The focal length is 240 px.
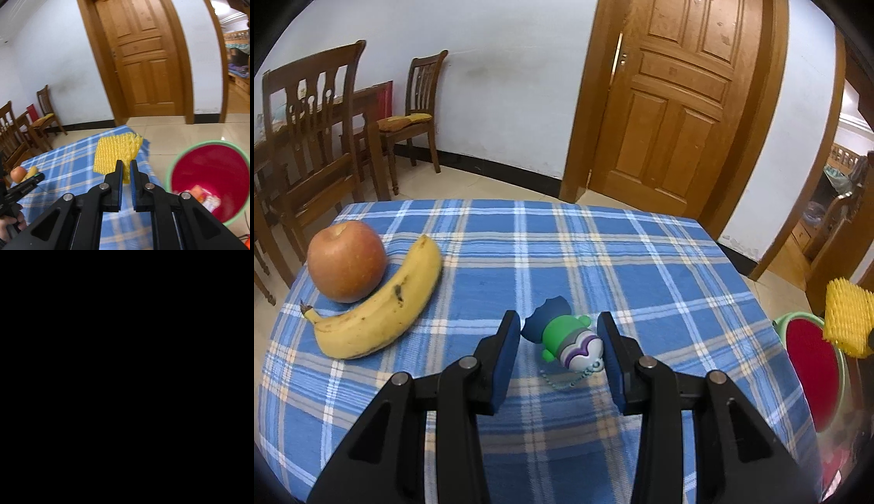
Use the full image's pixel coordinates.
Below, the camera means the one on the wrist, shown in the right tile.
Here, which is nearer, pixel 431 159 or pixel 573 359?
pixel 573 359

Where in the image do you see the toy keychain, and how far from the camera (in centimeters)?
(570,341), 10.0 centimeters

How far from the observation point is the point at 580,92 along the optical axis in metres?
1.00

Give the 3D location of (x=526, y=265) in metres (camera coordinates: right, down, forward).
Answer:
(-0.032, 0.008, 0.218)

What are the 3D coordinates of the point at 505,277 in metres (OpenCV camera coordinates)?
(-0.048, 0.018, 0.202)

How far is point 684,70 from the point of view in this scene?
88.3cm

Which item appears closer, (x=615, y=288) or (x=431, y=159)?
(x=615, y=288)

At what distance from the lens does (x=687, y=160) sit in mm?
1189

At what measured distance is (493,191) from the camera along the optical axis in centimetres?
141.5

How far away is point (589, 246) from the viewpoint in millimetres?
253

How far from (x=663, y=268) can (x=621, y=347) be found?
187 millimetres

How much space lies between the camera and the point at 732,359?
0.17m

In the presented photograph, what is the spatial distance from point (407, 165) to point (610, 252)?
202.6 centimetres

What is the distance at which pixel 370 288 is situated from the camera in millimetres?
145

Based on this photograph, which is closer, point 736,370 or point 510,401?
point 510,401

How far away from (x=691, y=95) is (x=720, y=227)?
769 millimetres

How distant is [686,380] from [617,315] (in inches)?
4.81

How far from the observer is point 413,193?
4.241 ft
